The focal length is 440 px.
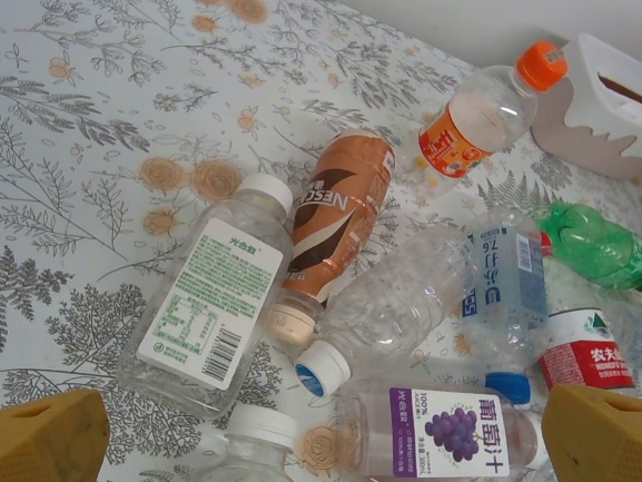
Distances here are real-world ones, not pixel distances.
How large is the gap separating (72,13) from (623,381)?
515 millimetres

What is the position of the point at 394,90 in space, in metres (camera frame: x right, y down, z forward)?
(0.078, -0.160, 0.470)

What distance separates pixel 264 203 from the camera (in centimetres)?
29.7

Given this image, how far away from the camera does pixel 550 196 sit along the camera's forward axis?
518mm

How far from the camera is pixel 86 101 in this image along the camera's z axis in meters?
0.313

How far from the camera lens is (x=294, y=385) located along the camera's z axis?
296 millimetres

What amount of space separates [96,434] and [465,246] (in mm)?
310

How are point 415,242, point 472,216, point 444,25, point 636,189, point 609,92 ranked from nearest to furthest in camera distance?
point 415,242 → point 472,216 → point 609,92 → point 444,25 → point 636,189

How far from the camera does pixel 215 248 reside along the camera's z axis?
0.875 ft

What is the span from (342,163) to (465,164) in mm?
113

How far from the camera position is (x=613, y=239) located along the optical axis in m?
0.434

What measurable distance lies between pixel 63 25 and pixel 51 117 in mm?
87

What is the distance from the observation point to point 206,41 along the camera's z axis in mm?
384

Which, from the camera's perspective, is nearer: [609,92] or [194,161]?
[194,161]

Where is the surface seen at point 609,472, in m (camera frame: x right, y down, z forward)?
(0.049, 0.040, 0.074)

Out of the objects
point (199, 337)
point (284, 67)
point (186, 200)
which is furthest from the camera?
point (284, 67)

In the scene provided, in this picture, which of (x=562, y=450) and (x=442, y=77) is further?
(x=442, y=77)

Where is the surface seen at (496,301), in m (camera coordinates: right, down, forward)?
(0.140, 0.048, 0.349)

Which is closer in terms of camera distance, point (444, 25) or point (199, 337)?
point (199, 337)

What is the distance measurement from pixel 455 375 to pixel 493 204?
0.653 feet

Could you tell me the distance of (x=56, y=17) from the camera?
1.083 feet

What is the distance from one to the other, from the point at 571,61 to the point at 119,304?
1.782 ft

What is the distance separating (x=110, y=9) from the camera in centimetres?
35.5
